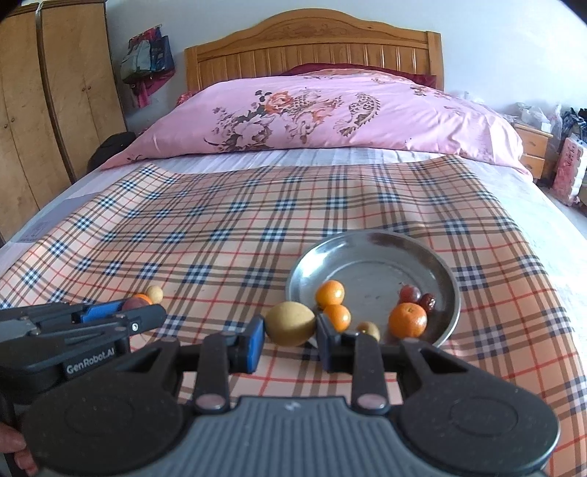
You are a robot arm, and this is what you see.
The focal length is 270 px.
The point at (171, 66) appears at a camera distance of 172.6 centimetres.
In this photo, of the point at (514, 278) and the point at (420, 80), the one closer to the camera is the point at (514, 278).
Looking through the camera, the point at (326, 72) is about 139.5 centimetres away.
A straight line from the point at (514, 278) to the point at (420, 80) would be 180.7 centimetres long.
A straight line from the point at (171, 66) to the point at (326, 72) would be 135.5 centimetres long.
The point at (471, 354) lies at a distance from the point at (88, 266) of about 66.2 centimetres.
Of the point at (144, 160) and the point at (471, 354), the one farther from the camera is the point at (144, 160).
